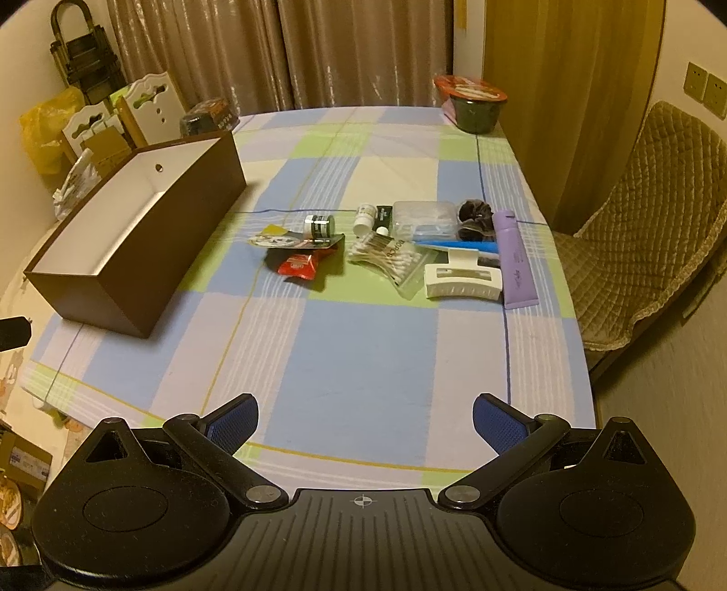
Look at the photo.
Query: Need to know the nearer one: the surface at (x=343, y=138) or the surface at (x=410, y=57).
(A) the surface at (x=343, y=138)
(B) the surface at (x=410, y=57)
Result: A
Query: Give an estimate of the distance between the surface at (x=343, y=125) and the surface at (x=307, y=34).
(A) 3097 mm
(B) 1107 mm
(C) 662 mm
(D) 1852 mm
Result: B
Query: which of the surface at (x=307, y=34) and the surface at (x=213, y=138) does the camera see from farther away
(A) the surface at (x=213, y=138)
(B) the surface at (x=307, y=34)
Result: B
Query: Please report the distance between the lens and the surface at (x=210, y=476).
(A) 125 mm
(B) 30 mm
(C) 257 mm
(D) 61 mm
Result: D
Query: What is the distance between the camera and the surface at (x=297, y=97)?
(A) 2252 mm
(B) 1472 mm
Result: B
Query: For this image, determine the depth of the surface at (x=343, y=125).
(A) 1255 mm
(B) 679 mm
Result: B
